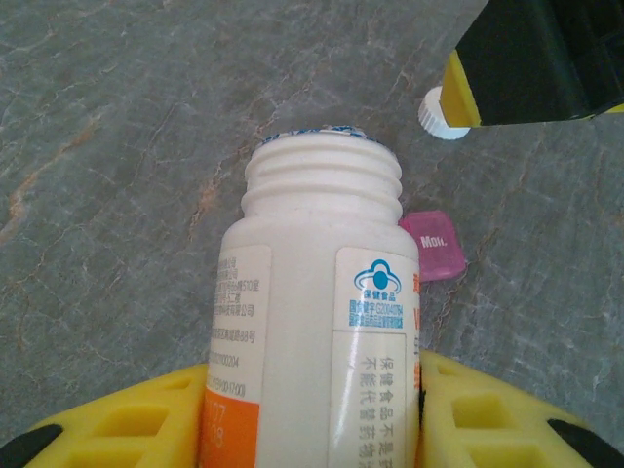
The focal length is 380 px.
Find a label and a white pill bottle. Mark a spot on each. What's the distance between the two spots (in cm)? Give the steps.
Label: at (375, 363), depth ≈ 6.4 cm
White pill bottle: at (313, 384), depth ≈ 6.1 cm
Gap in the image plane ≈ 1.1 cm
Depth gap = 6.4 − 6.1 = 0.3 cm
Straight-line distance = √(gap in the image plane² + depth gap²) = √(1.1² + 0.3²) = 1.1 cm
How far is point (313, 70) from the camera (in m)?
0.31
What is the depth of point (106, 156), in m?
0.25
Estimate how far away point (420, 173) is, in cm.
27.3
